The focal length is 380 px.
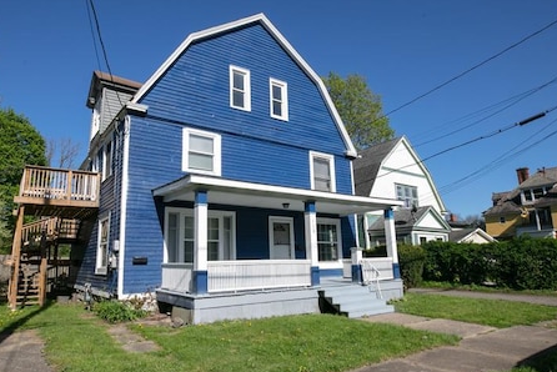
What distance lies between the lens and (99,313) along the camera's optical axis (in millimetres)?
10456

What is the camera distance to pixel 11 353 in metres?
6.41

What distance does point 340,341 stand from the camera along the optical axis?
7.50 m

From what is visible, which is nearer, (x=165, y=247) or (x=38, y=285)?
(x=165, y=247)

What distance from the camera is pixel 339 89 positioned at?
35861 mm

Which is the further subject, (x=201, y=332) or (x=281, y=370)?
(x=201, y=332)

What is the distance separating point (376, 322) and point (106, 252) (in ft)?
28.5

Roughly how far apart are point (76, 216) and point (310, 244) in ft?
31.4

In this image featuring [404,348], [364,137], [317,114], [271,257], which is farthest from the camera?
[364,137]

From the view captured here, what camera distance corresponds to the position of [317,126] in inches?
654

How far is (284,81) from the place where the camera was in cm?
1595

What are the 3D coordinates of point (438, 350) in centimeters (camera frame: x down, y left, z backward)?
(304, -295, -721)

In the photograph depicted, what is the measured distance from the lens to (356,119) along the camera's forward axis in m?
35.9

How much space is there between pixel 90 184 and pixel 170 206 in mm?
3849

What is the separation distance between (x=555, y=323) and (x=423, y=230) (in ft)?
47.9

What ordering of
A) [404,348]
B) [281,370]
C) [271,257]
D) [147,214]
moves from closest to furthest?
[281,370]
[404,348]
[147,214]
[271,257]

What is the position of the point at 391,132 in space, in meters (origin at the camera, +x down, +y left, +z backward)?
(-4.99, -10.54, -36.91)

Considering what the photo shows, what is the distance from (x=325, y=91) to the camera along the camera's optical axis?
17.2 metres

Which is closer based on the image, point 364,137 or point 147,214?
point 147,214

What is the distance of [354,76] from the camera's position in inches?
1422

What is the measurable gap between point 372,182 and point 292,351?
19.0 metres

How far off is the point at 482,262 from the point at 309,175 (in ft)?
31.8

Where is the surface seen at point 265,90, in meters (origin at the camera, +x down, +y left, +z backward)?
(-3.80, 0.56, -15.24)
